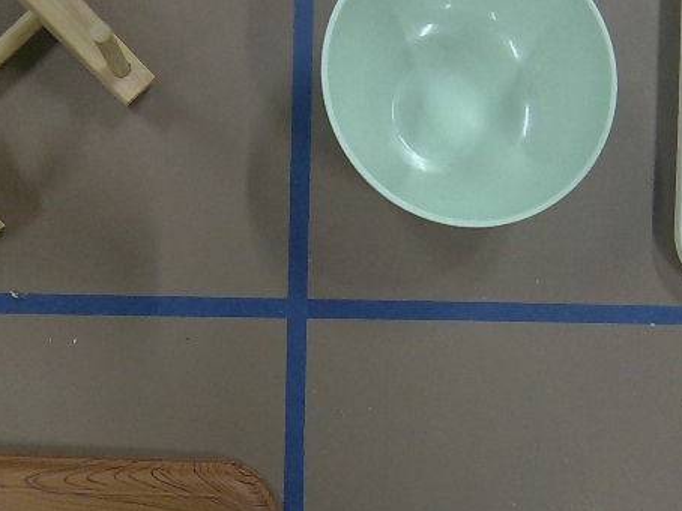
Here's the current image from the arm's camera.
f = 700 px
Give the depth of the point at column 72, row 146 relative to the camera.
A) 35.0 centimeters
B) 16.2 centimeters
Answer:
A
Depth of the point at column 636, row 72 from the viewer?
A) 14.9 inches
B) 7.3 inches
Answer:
A
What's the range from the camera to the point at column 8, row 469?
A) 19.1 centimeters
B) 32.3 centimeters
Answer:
B
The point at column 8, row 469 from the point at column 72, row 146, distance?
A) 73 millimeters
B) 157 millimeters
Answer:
B
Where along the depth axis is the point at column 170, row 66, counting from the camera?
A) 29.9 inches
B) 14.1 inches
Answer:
B
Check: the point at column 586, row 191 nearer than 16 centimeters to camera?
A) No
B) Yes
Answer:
A
